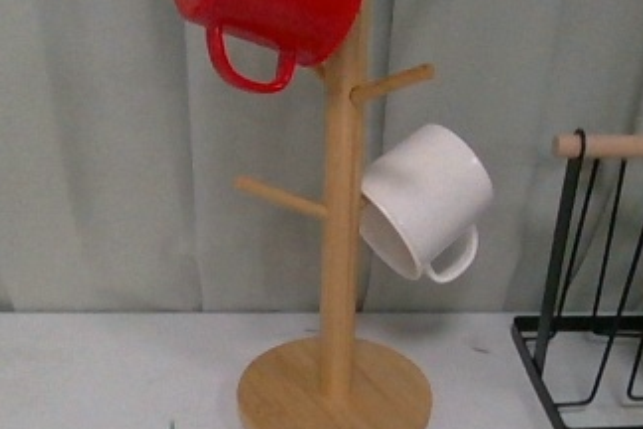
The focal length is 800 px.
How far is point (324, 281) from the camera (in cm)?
46.1
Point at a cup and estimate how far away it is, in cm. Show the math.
Location: (427, 189)
Endpoints: (379, 256), (477, 157)
Span in pixels = √((477 − 379)² + (256 − 157)²) = 139 px
True span ≈ 8.3 cm
Depth = focal length × true span / span in pixels = 800 × 8.3 / 139 = 47.8 cm
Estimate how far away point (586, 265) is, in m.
0.569
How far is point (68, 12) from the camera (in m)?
0.462
